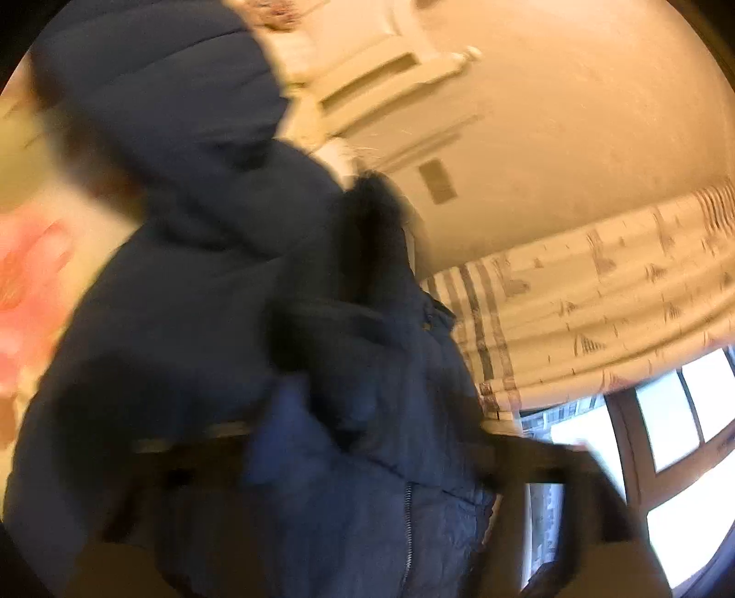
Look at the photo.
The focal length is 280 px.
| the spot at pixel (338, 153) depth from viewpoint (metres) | 0.78 |
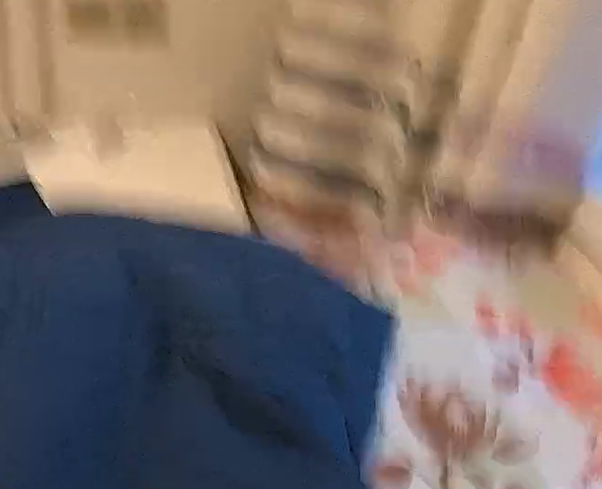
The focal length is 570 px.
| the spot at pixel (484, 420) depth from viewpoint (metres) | 0.24 |
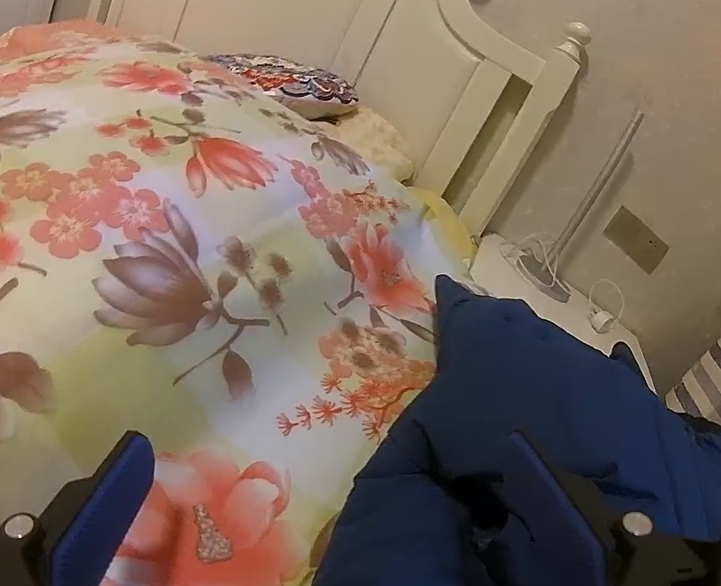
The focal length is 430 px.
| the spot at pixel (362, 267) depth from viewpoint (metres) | 0.28 |
